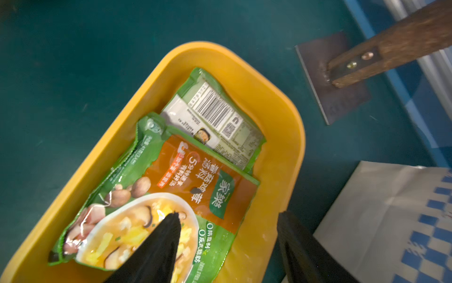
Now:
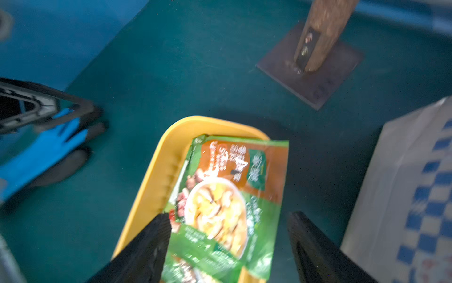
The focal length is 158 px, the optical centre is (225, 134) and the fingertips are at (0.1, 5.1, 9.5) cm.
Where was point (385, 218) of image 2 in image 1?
[374, 245]
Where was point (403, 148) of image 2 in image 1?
[390, 191]
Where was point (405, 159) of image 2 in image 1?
[395, 202]
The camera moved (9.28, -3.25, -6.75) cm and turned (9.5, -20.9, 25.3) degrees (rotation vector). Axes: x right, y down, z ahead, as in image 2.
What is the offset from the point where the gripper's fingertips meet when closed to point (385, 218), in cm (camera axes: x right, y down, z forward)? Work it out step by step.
Match in image 1: (374, 245)
Lens distortion: small
Without the rotation = (374, 245) rotated by (-9.5, 20.9, -25.3) degrees = (713, 230)
Parallax in x = 713 - 385 = 328 px
Pixels from centre = 713 - 225 = 488 px
Depth = (focal length × move right - pixels from centre × move ahead) / parallax = (158 × 9.28 - 488 × (-6.75)) / 328 = (1466.24 - (-3294)) / 328 = 4760.24 / 328 = 14.5 cm
Right of the camera ≈ 14.7 cm
Down from the camera ≈ 7.2 cm
From the fingertips = (right, down, depth) - fingertips = (14.7, 7.2, 14.5) - (0.1, 5.1, 9.5) = (14.6, 2.1, 5.0) cm
Between the fingers? no
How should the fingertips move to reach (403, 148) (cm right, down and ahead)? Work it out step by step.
Match in image 1: (390, 191)
Lens distortion: small
Without the rotation = (390, 191) rotated by (-9.5, 20.9, -25.3) degrees = (653, 114)
Parallax in x = 653 - 403 = 250 px
Pixels from centre = 653 - 225 = 428 px
Depth = (focal length × move right - pixels from centre × move ahead) / parallax = (158 × 9.28 - 428 × (-6.75)) / 250 = (1466.24 - (-2889)) / 250 = 4355.24 / 250 = 17.4 cm
Right of the camera = (x - centre x) × depth / focal length = (403 - 225) × 17.4 / 158 = 19.6 cm
Down from the camera = (y - centre y) × depth / focal length = (148 - 134) × 17.4 / 158 = 1.5 cm
From the fingertips = (right, down, depth) - fingertips = (19.6, 1.5, 17.4) - (0.1, 5.1, 9.5) = (19.5, -3.6, 7.9) cm
Between the fingers? no
